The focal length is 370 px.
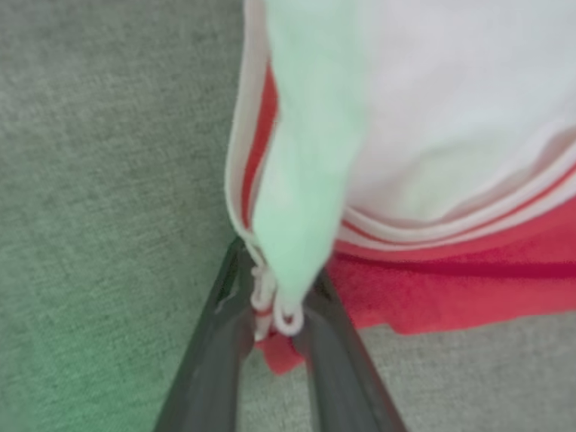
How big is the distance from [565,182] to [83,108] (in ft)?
0.397

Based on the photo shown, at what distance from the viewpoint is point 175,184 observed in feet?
0.263

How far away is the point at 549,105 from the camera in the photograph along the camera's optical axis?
92 mm

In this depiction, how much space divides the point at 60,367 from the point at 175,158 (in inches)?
2.25

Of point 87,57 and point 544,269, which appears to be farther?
point 544,269

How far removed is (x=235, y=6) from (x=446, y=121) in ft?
0.181

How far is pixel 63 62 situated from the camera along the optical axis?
0.235ft

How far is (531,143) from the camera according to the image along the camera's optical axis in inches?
3.74

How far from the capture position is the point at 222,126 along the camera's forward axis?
7.9 centimetres

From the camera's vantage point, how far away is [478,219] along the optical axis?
0.319 feet

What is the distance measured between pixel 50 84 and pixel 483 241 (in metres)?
0.110

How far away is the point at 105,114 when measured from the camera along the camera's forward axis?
75mm

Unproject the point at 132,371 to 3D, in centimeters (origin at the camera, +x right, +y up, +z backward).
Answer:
(-3.8, -3.8, -9.0)

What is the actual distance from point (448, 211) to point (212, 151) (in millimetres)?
60

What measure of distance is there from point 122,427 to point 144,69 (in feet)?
0.286

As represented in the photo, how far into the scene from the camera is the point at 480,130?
0.298ft

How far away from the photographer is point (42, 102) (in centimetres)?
7.3

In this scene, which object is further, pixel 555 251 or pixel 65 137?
pixel 555 251

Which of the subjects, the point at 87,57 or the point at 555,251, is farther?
the point at 555,251

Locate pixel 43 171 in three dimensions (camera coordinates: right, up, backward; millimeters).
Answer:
(-53, 10, -76)

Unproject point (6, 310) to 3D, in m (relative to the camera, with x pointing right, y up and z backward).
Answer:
(-0.065, -0.022, -0.082)
